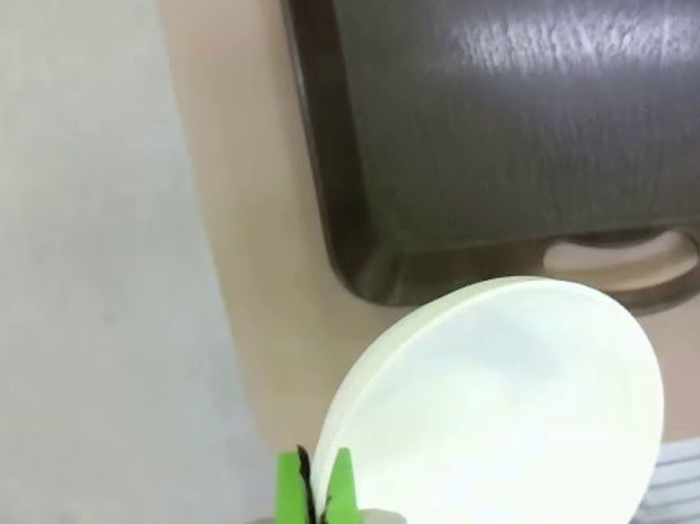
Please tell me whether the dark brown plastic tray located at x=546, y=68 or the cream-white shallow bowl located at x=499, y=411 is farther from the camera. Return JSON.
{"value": "dark brown plastic tray"}

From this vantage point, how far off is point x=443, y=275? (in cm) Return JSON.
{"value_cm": 28.6}

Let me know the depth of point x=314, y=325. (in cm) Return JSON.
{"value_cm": 30.4}

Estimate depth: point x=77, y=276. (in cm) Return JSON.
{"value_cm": 80.3}

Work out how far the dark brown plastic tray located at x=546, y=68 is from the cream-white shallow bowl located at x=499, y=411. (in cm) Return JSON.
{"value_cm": 15.9}

